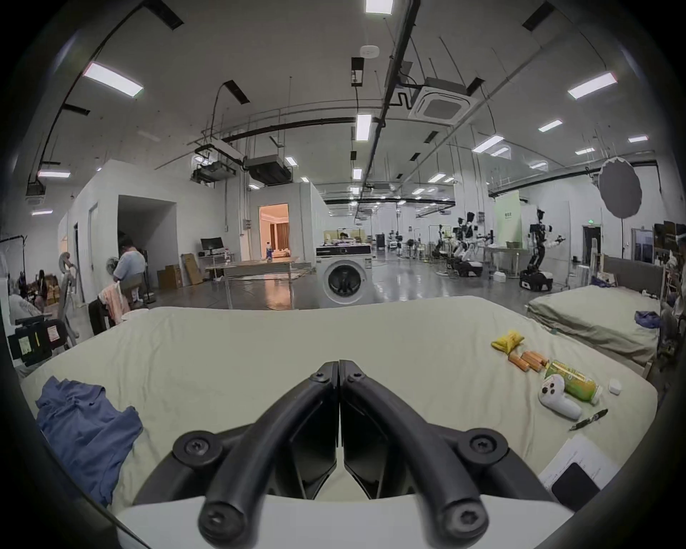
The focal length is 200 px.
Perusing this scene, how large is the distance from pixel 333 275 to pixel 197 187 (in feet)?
18.67

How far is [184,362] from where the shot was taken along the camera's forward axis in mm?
452

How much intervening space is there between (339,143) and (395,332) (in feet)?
29.16

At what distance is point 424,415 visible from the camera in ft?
1.01

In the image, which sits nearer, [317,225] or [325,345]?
[325,345]

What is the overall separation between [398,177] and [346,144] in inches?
113.98

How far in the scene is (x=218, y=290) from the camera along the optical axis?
13.391ft

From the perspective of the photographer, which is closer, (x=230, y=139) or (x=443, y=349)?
(x=443, y=349)

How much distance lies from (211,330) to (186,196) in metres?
5.88

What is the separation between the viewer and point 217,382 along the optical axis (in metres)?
0.40

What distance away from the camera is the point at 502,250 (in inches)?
147.65

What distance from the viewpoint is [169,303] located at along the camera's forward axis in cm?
287.5

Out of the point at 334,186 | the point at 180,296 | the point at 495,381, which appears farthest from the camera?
the point at 334,186

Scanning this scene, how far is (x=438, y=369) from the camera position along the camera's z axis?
0.44m

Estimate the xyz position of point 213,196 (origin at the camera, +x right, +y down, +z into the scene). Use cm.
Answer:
(-432.6, -261.2, 556.2)

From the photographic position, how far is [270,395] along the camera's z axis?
1.249ft

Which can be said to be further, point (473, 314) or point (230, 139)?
point (230, 139)

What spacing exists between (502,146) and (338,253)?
8780 mm

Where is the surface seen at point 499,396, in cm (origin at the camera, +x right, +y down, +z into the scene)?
(33.2, 25.9, 29.5)

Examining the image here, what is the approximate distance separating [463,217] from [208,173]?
8289mm

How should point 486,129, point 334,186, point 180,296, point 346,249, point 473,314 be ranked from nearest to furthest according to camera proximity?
point 473,314 < point 346,249 < point 180,296 < point 486,129 < point 334,186

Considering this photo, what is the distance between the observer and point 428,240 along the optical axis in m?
7.68

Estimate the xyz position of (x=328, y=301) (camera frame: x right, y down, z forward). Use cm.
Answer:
(-15.9, 28.3, 213.0)
